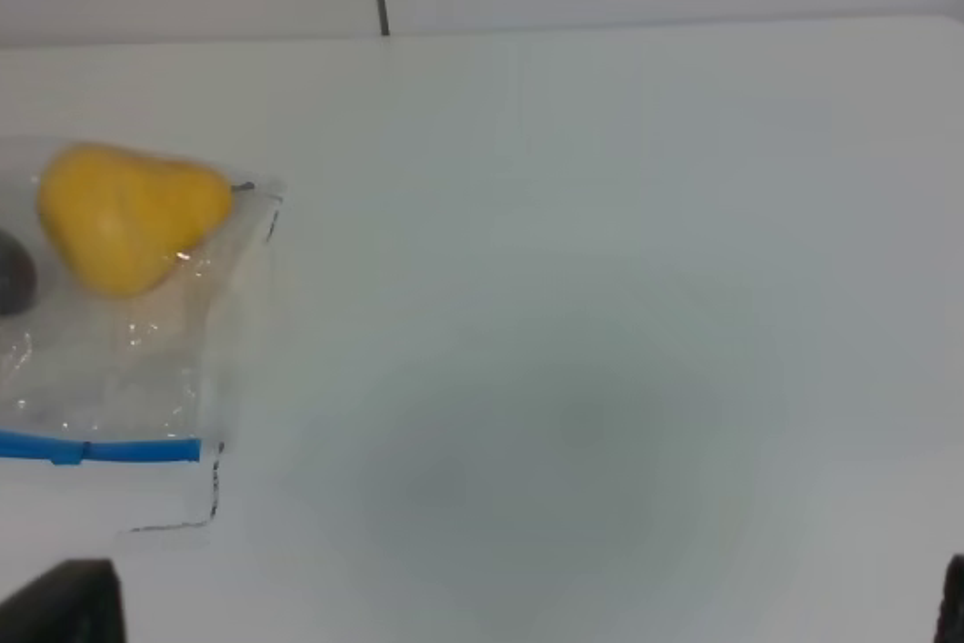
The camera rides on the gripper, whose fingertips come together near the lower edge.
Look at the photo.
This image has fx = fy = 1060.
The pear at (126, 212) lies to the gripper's left.
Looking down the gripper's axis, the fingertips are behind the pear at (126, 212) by 37.9 cm.
